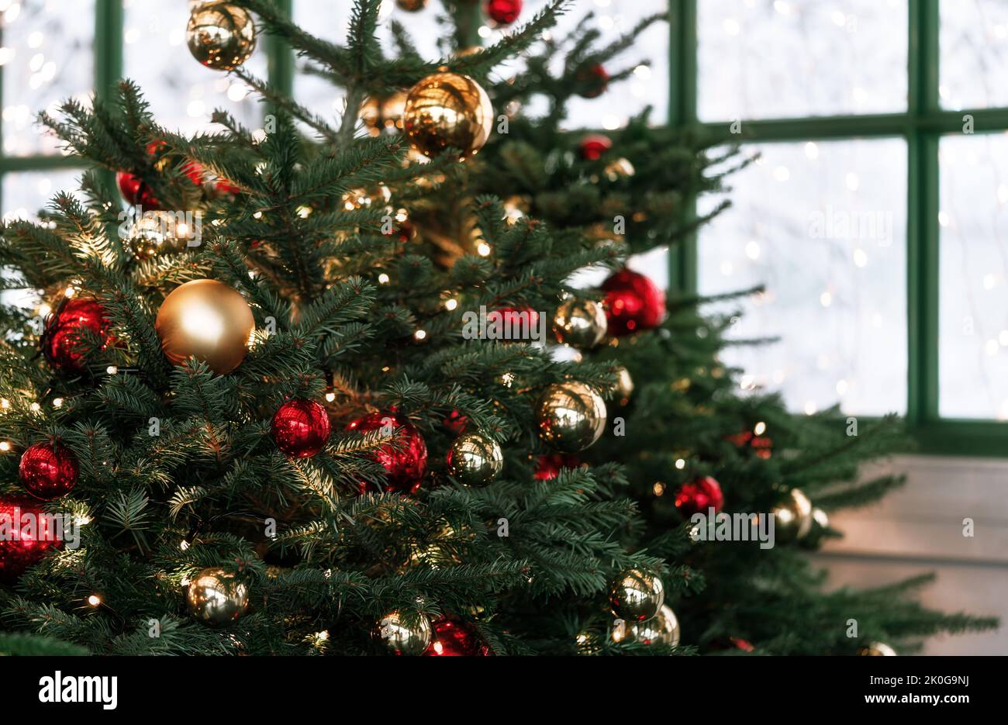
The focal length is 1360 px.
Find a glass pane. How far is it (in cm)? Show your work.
Position in the image: (817, 272)
Opposite edges: (806, 143), (830, 403)
Size in pixels = sqrt((830 - 806)^2 + (403 - 143)^2) = 261 px
True size ≈ 42.5 cm
Depth = focal length * true size / size in pixels = 1360 * 42.5 / 261 = 221.5 cm
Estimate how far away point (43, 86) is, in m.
2.635
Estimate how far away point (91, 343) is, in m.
1.140
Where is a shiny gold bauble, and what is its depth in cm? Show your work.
Position in the image: (205, 325)
Opposite edges: (158, 309), (248, 339)
Size in pixels = sqrt((248 - 158)^2 + (339 - 309)^2) = 95 px
True size ≈ 7.8 cm
Depth = focal length * true size / size in pixels = 1360 * 7.8 / 95 = 111.7 cm
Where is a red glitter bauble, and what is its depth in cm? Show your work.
Position in the image: (396, 453)
Opposite edges: (376, 412), (416, 490)
Size in pixels = sqrt((416 - 376)^2 + (490 - 412)^2) = 88 px
True size ≈ 7.6 cm
Depth = focal length * true size / size in pixels = 1360 * 7.6 / 88 = 117.5 cm
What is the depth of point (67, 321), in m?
1.161
